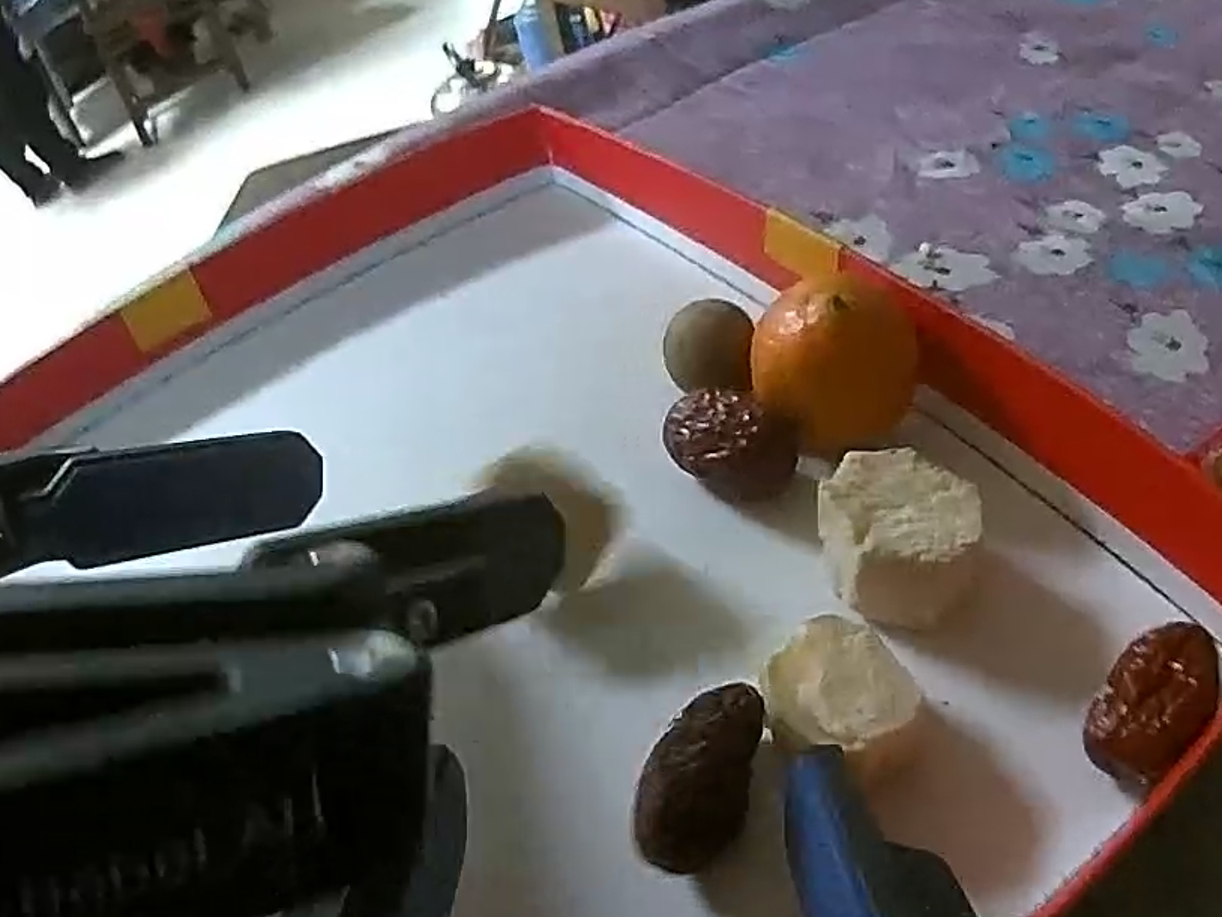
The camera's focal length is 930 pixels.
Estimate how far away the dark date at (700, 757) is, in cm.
14.1
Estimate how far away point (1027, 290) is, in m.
0.21
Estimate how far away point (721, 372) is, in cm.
18.4
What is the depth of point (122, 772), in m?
0.06
